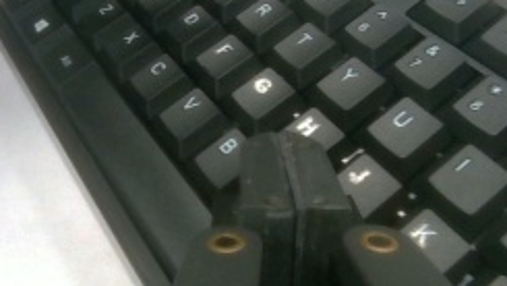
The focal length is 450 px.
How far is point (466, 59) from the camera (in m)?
0.118
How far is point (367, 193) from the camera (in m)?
0.103
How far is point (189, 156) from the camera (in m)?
0.121
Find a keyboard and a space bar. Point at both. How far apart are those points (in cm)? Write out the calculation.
Keyboard: pixel (249, 19), depth ≈ 13.9 cm
Space bar: pixel (168, 216), depth ≈ 11.3 cm
Offset in the image plane ≈ 6.0 cm
Depth offset = 13.9 - 11.3 = 2.6 cm
Straight-line distance = sqrt(offset in the image plane^2 + depth offset^2) = sqrt(6.0^2 + 2.6^2) = 6.5 cm
